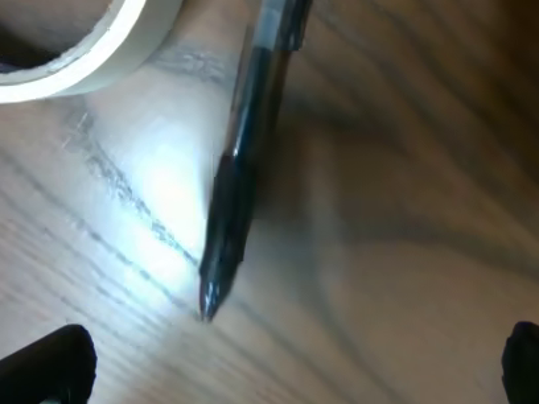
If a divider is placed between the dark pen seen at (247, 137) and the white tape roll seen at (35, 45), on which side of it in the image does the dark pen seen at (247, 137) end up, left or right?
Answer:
right
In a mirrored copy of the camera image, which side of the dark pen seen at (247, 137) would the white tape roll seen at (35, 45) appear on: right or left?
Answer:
right
